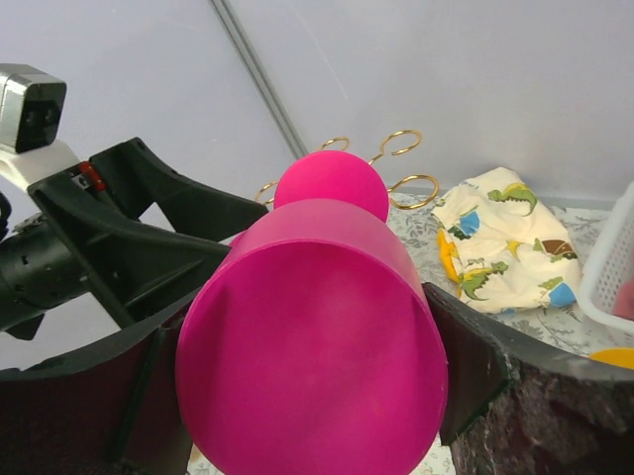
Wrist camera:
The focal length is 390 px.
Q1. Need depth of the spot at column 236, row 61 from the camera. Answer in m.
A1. Around 0.911 m.

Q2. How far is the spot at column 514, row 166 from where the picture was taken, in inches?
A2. Around 28.4 in.

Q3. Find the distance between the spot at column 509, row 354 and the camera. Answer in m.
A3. Around 0.078 m.

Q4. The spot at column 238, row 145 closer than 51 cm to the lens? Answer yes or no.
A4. No.

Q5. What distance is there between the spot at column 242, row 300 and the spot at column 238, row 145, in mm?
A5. Around 887 mm.

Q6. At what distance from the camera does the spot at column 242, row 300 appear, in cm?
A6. Around 12.2 cm.

